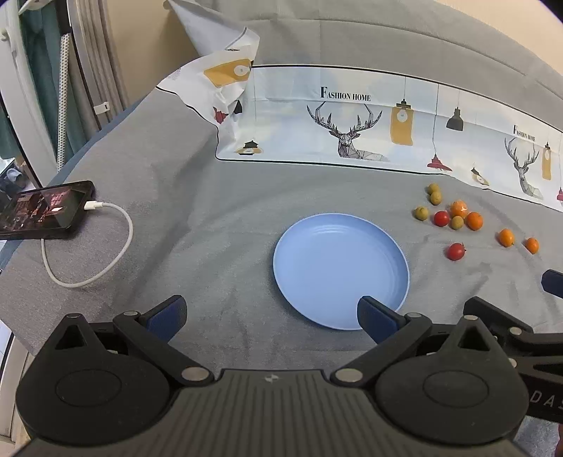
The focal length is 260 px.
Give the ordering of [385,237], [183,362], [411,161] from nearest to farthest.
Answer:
[183,362], [385,237], [411,161]

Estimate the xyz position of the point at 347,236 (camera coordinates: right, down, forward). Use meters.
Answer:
(0.116, 0.001, 0.402)

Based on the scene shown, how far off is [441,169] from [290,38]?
0.484 m

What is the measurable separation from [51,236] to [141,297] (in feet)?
0.436

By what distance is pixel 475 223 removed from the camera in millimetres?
410

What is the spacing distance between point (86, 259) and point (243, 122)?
52.7 cm

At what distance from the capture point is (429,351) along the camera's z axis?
0.081 m

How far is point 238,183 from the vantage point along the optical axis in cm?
49.4

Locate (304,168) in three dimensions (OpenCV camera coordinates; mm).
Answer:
(62, -138, 526)

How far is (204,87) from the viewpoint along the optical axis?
48.0cm

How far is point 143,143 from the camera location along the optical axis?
0.331 metres

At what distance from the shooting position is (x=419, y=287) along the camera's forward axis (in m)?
0.346

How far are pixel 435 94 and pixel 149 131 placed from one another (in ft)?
2.146

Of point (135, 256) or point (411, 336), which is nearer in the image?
point (411, 336)

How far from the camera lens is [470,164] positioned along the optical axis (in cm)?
55.4

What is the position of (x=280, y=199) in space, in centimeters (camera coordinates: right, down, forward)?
(1.2, -6.4, 46.4)

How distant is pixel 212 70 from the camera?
482mm

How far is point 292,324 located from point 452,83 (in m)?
0.683

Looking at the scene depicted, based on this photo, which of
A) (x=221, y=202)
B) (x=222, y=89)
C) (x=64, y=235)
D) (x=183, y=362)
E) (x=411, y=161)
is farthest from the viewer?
(x=411, y=161)

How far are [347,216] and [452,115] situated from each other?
46.9 cm

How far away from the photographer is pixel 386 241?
0.381 meters

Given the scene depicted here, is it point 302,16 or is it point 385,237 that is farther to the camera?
point 302,16

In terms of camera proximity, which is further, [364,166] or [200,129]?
[364,166]
